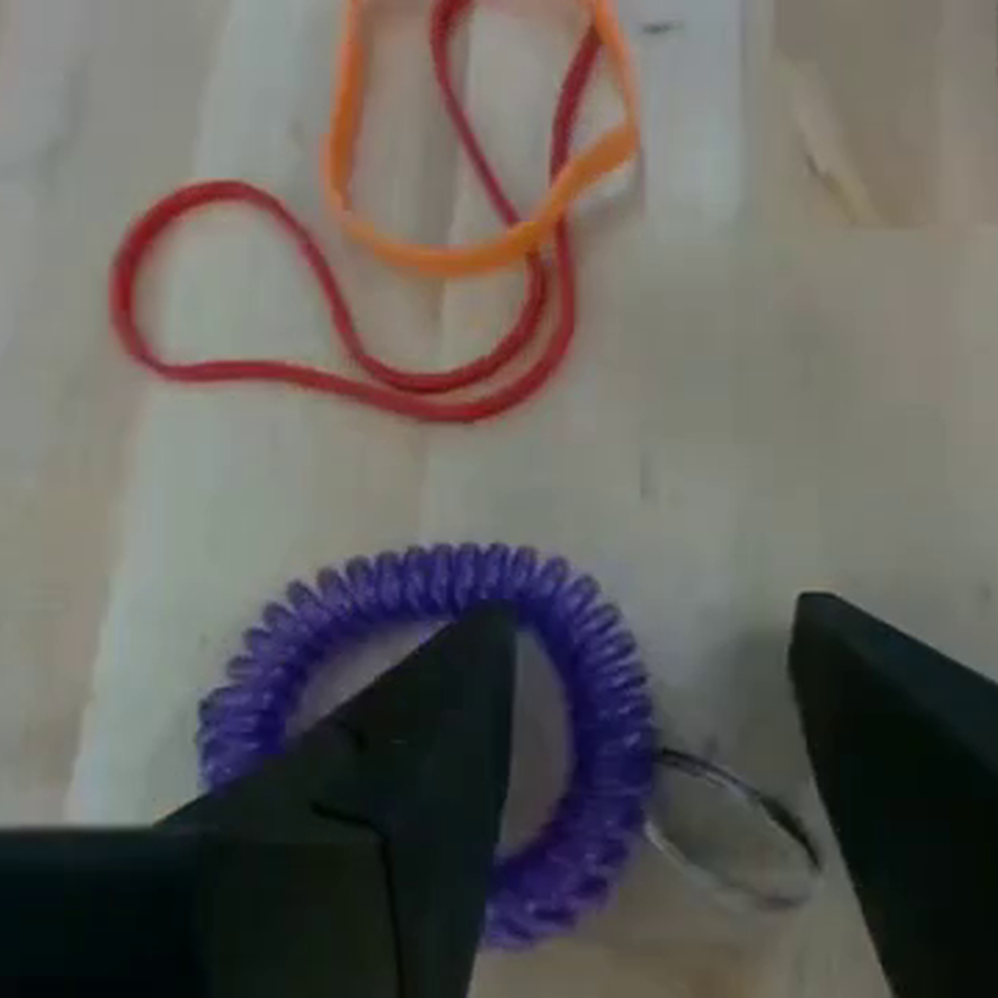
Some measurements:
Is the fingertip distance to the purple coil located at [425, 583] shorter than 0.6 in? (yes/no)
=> No
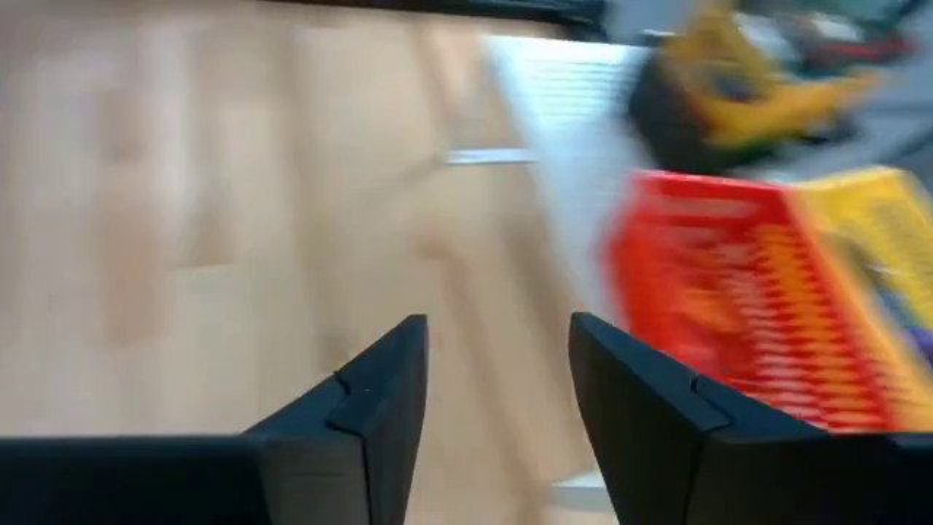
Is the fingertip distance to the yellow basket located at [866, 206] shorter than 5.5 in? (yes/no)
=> No
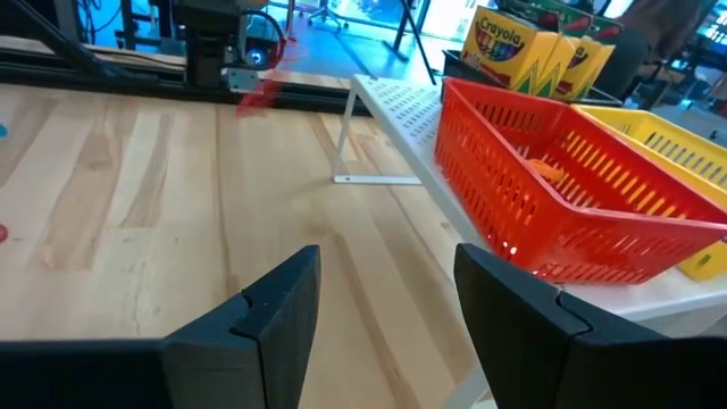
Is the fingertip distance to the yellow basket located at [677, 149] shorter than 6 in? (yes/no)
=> No
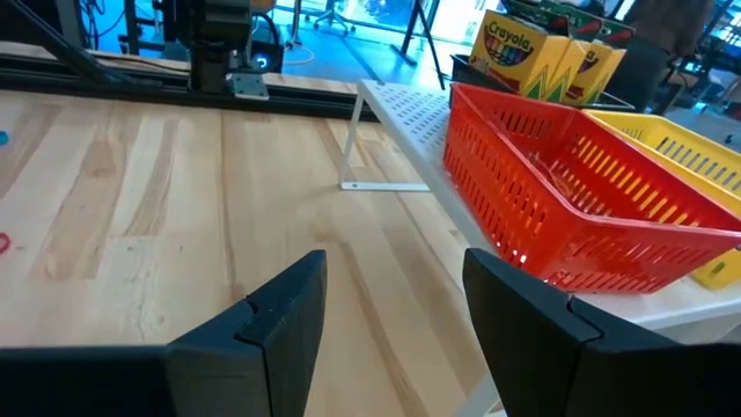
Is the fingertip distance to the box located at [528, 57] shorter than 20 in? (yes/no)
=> Yes
